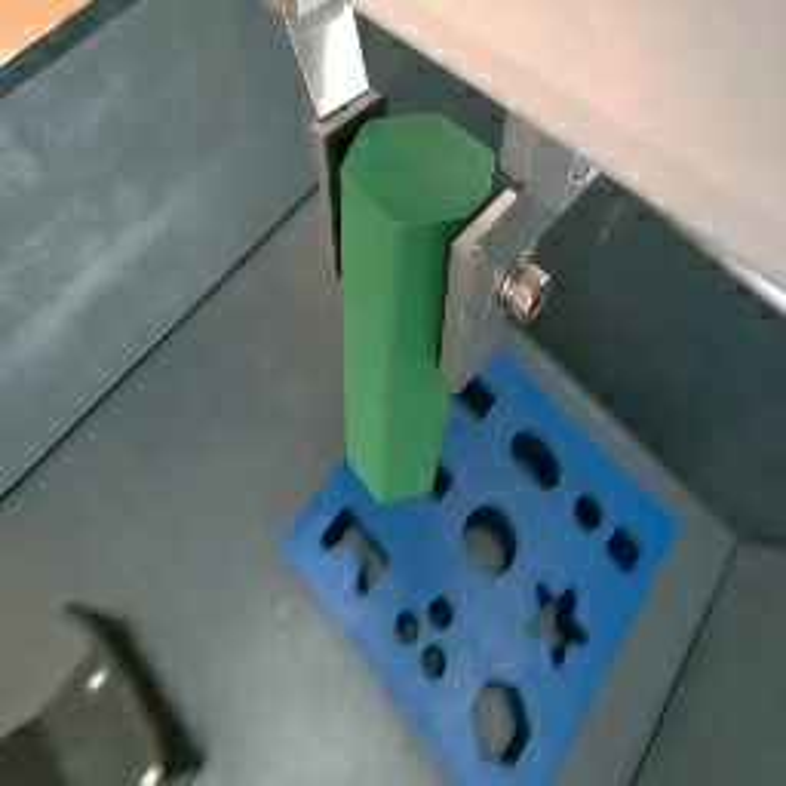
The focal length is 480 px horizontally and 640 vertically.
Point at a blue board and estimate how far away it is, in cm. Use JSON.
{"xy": [492, 606], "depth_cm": 36.3}
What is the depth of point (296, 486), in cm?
45.0
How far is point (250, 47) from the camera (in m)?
0.515
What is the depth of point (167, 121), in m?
0.482
